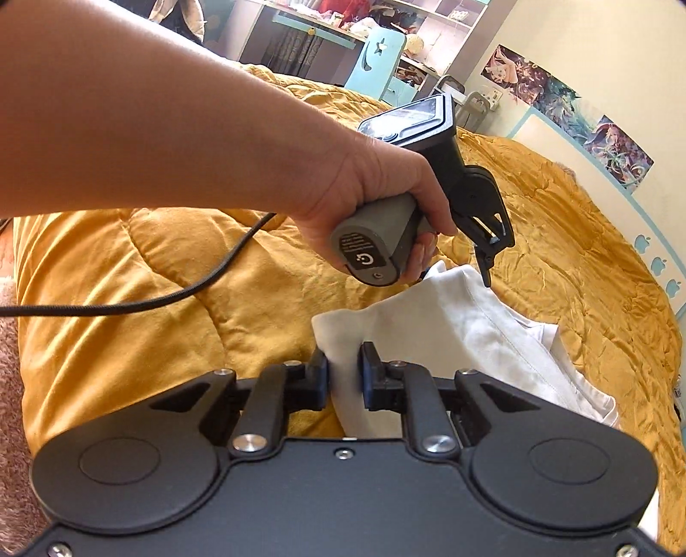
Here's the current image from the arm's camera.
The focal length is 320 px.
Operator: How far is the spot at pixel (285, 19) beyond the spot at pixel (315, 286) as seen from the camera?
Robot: Depth difference is 3.8 feet.
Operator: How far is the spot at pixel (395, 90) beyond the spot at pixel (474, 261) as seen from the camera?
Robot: Depth difference is 4.1 feet.
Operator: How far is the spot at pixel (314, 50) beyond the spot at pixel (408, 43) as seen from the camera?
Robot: Depth difference is 2.0 feet.
